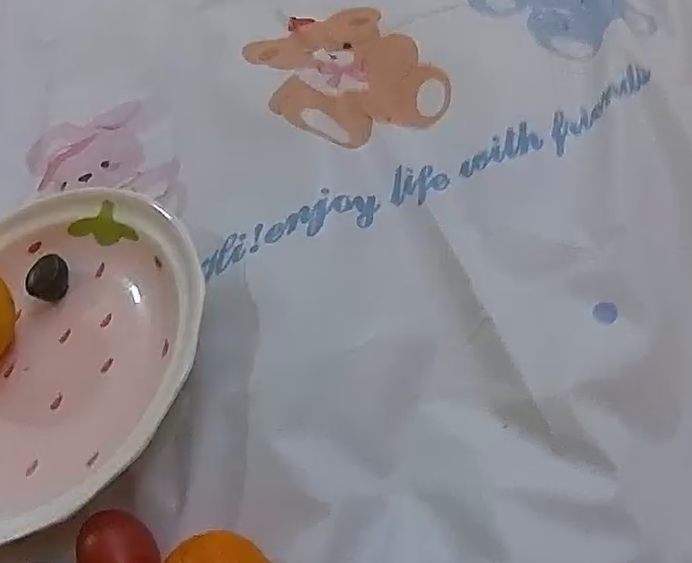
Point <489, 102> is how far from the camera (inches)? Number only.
11.9
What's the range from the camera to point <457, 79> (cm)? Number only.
31.7
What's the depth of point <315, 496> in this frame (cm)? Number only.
19.9
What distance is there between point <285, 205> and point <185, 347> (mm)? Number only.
88
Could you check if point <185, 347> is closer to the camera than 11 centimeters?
No
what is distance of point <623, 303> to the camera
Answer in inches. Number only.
8.8
